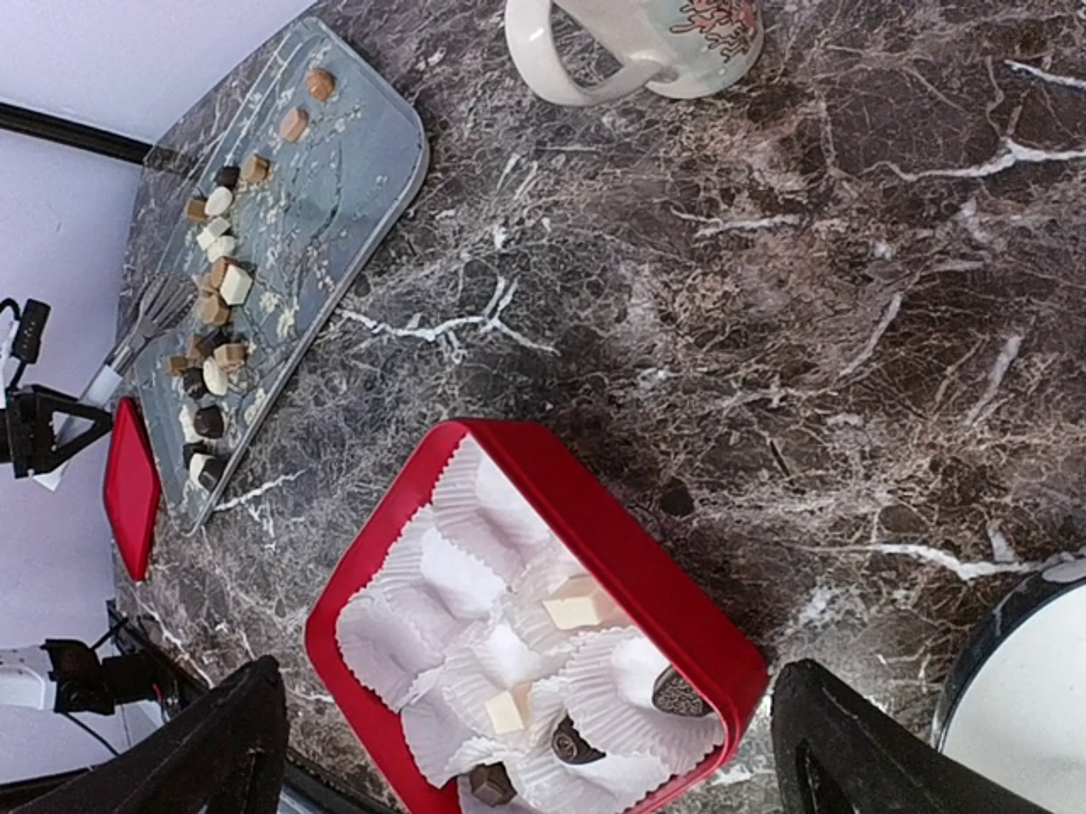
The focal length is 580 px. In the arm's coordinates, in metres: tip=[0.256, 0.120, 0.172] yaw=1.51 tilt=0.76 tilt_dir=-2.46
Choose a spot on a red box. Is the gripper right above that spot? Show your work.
Red box: at (706, 648)
Where the gripper would land: (740, 559)
Offset right in the image ≈ -0.003 m
Offset up in the image ≈ -0.028 m
Image right, in the arm's axes = (cos(yaw), sin(yaw)) = (cos(1.51), sin(1.51)) = (0.061, 0.998)
Image up, in the arm's axes = (-sin(yaw), cos(yaw)) = (-0.998, 0.061)
Move = offset right · image right + offset up · image up = -0.003 · (0.061, 0.998) + (-0.028) · (-0.998, 0.061) = (0.028, -0.005) m
New position = tip + move = (0.256, 0.120) + (0.028, -0.005) = (0.284, 0.115) m
Length of the move = √(0.028² + (-0.005)²) = 0.028 m
Lined up (within 0.02 m)? 0.028 ≥ 0.02, so no
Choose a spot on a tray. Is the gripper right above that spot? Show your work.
Tray: at (311, 224)
Where the gripper would land: (740, 559)
Offset right in the image ≈ -0.297 m
Offset up in the image ≈ 0.219 m
Image right, in the arm's axes = (cos(yaw), sin(yaw)) = (cos(1.51), sin(1.51)) = (0.061, 0.998)
Image up, in the arm's axes = (-sin(yaw), cos(yaw)) = (-0.998, 0.061)
Move = offset right · image right + offset up · image up = -0.297 · (0.061, 0.998) + 0.219 · (-0.998, 0.061) = (-0.237, -0.283) m
New position = tip + move = (0.256, 0.120) + (-0.237, -0.283) = (0.019, -0.163) m
Length of the move = √((-0.237)² + (-0.283)²) = 0.369 m
Lined up (within 0.02 m)? 0.369 ≥ 0.02, so no
